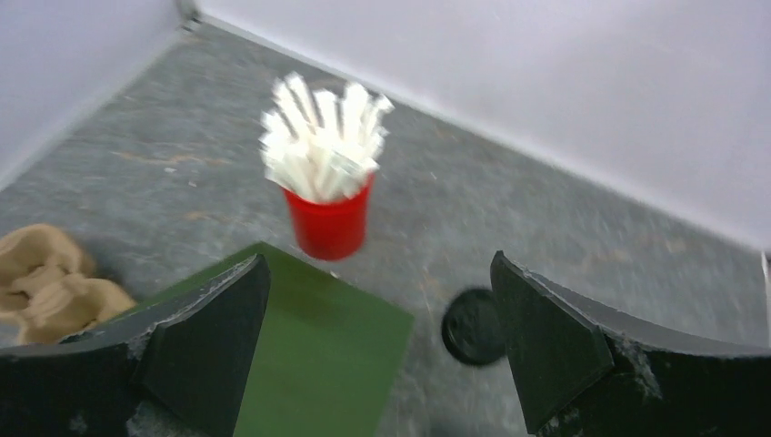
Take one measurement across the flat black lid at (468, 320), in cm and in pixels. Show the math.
Actual size ≈ 9.0 cm
Endpoints: (460, 293), (483, 366)
Size in the image = √((483 - 460)² + (366 - 293)²) = 77 px
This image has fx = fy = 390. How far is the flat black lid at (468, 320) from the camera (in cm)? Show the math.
Distance from the camera = focal length · actual size / size in the image = 390 · 9.0 / 77 = 45.6 cm
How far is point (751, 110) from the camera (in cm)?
50.4
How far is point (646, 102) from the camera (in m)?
0.554
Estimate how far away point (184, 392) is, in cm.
8.6
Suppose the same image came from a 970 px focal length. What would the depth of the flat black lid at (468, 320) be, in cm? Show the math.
Distance from the camera = focal length · actual size / size in the image = 970 · 9.0 / 77 = 113.4 cm
